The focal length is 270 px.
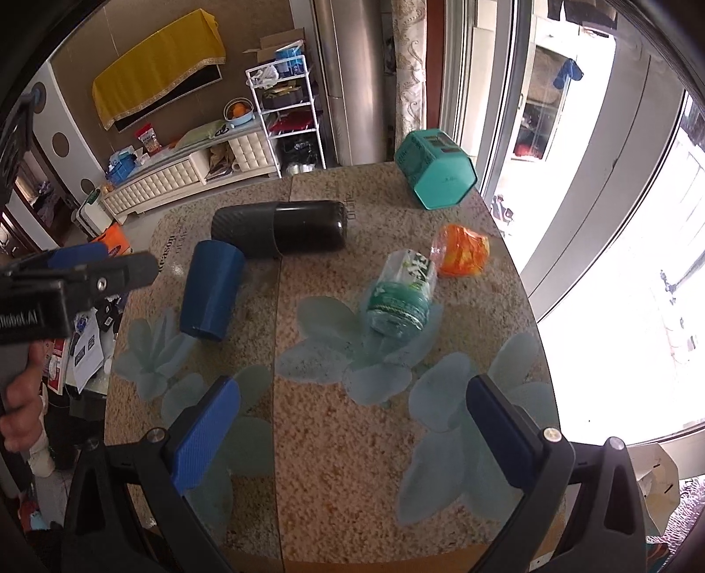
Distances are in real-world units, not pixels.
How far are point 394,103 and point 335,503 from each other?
5.622 feet

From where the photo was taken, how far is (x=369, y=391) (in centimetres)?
27.4

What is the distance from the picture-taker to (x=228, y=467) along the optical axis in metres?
0.24

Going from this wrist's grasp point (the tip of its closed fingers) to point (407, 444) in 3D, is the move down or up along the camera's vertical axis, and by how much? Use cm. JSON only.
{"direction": "down", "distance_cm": 11.0}

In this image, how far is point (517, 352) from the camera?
27.5cm

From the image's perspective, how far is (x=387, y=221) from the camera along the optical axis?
0.39m

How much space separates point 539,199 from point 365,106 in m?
1.21

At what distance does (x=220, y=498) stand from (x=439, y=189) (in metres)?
0.50

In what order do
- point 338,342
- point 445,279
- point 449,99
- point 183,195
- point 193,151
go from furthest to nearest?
point 183,195 → point 193,151 → point 449,99 → point 445,279 → point 338,342

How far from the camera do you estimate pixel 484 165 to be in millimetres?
911

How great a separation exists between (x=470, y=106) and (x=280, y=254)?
1.52 metres

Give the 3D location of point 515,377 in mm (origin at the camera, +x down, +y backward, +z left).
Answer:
(89, -261, -184)

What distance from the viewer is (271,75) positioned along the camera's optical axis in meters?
1.02

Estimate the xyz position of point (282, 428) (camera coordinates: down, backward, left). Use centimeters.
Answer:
(14.0, -26.1, 7.8)

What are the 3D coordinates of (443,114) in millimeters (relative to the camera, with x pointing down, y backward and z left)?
(-1044, -1213, -502)

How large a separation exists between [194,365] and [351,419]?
0.22 m

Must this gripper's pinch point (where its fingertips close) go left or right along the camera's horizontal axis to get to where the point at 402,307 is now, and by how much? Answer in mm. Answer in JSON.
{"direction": "right", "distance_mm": 43}

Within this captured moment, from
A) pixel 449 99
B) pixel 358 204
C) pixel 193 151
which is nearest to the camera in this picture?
pixel 358 204

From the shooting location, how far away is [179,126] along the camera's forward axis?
1439 millimetres

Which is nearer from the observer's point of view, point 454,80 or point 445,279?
point 445,279

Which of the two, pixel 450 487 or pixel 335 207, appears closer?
pixel 450 487

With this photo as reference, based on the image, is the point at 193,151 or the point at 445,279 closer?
the point at 445,279

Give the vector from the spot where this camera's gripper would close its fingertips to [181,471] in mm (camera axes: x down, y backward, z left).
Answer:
(15, 74, 53)

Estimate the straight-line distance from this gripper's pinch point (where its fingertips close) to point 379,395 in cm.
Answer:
15.8

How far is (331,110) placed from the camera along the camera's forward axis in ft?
4.29

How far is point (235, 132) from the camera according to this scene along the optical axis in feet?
4.52

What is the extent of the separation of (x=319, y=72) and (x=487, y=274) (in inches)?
59.52
